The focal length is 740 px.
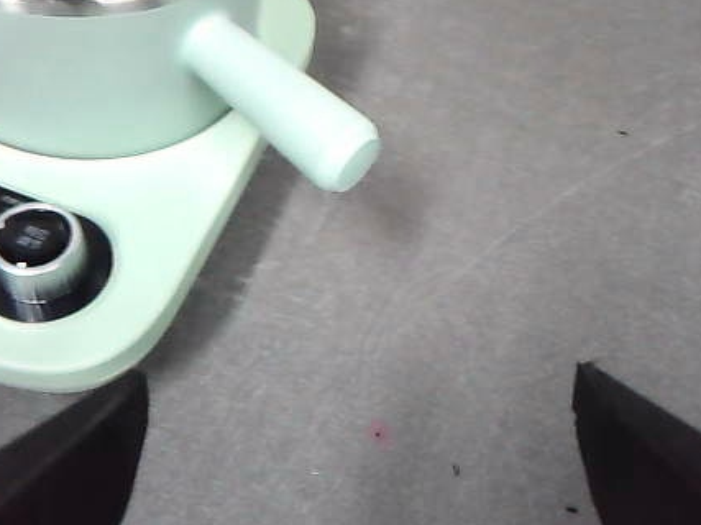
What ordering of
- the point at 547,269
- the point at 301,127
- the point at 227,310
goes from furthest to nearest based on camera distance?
1. the point at 547,269
2. the point at 227,310
3. the point at 301,127

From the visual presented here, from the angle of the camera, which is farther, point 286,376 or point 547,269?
point 547,269

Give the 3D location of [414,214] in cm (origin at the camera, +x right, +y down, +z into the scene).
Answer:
(3.5, -2.7, 40.5)

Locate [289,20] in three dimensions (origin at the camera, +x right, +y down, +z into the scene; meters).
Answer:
(-0.033, -0.130, 0.389)

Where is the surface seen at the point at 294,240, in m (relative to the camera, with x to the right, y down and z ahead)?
(-0.029, -0.012, 0.383)

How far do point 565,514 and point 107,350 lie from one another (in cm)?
20.6

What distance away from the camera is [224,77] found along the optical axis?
11.14 inches

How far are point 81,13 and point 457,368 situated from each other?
0.226 metres

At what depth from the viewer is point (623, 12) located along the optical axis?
53.5cm

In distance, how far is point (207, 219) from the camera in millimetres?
316

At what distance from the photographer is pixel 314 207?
39.6 centimetres

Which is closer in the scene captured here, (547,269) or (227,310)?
(227,310)

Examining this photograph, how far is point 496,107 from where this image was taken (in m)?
0.459

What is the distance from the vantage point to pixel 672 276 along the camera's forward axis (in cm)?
41.1

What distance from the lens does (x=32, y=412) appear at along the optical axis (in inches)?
12.46

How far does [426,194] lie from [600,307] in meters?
0.111

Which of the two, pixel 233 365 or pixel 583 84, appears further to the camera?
pixel 583 84

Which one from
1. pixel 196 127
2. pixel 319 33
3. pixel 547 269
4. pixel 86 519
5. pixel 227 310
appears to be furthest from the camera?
pixel 319 33

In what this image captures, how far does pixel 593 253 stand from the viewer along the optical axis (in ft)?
1.347

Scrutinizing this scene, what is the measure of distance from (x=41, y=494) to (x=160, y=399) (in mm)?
244

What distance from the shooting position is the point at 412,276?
38.4cm

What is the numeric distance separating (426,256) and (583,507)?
140mm

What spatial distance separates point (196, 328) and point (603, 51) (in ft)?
1.126
